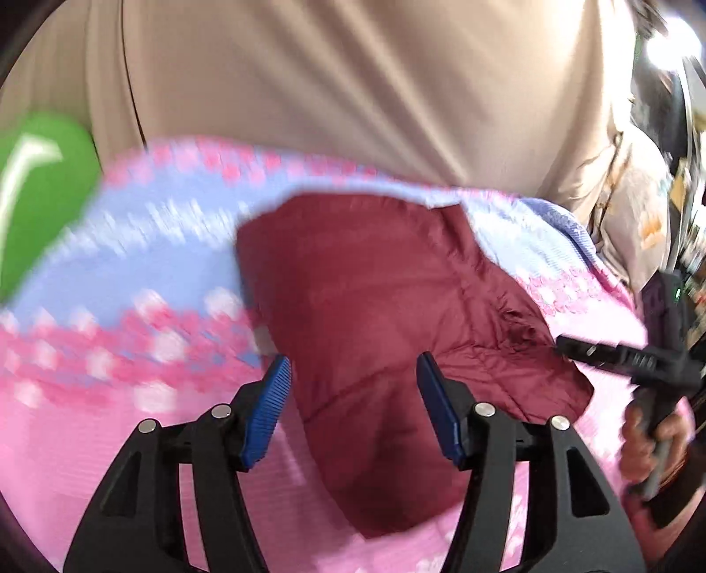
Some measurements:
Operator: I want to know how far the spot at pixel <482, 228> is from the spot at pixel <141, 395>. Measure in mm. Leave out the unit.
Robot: 592
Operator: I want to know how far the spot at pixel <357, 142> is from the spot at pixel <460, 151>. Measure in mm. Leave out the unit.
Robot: 241
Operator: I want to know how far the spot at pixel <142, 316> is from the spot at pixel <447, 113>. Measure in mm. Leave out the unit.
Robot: 590
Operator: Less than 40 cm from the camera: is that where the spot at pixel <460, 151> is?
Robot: No.
